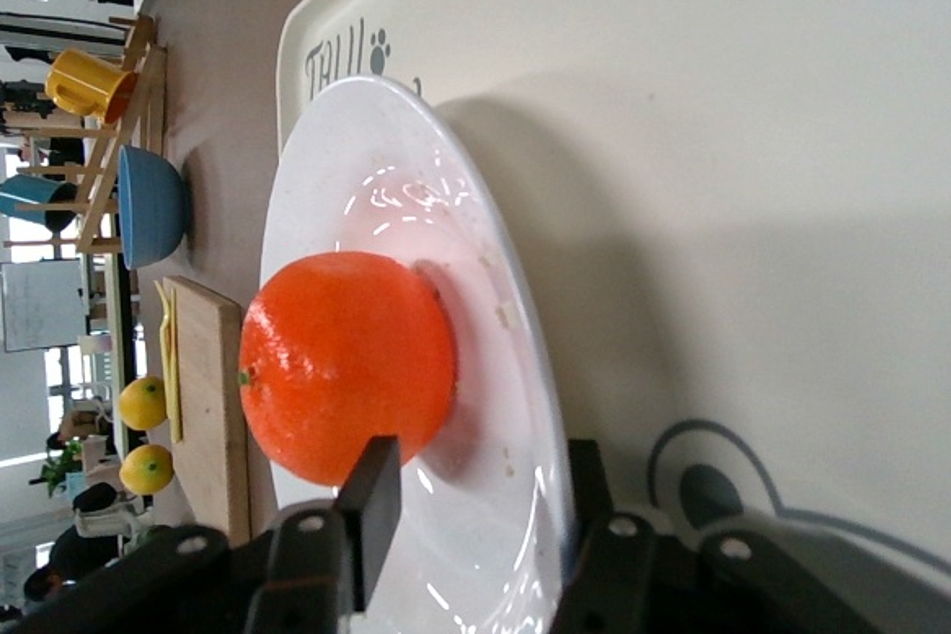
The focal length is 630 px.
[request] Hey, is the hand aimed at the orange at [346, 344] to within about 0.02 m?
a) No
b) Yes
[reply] a) No
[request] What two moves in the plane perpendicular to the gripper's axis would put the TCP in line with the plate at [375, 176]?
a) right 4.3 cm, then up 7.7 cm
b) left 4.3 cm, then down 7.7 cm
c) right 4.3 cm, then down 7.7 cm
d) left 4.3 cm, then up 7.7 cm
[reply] d) left 4.3 cm, then up 7.7 cm
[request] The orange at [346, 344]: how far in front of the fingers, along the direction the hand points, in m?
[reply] 0.021 m
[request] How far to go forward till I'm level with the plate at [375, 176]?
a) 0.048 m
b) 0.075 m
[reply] b) 0.075 m
